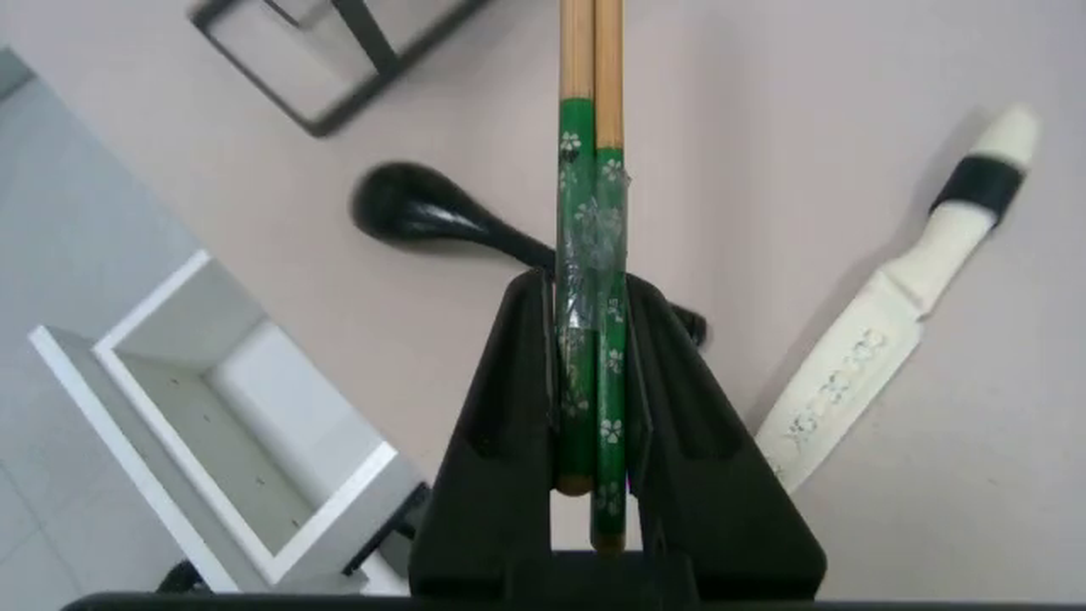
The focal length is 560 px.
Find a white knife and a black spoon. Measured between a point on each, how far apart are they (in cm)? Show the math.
White knife: at (861, 350), depth ≈ 24.6 cm
Black spoon: at (413, 206), depth ≈ 25.5 cm
Difference across the image ≈ 21.2 cm
Depth difference = 25.5 - 24.6 = 0.9 cm
Straight-line distance = √(difference across the image² + depth difference²) = √(21.2² + 0.9²) = 21.2 cm
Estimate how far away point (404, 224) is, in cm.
25.9
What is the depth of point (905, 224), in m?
0.28
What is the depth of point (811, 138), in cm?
30.7
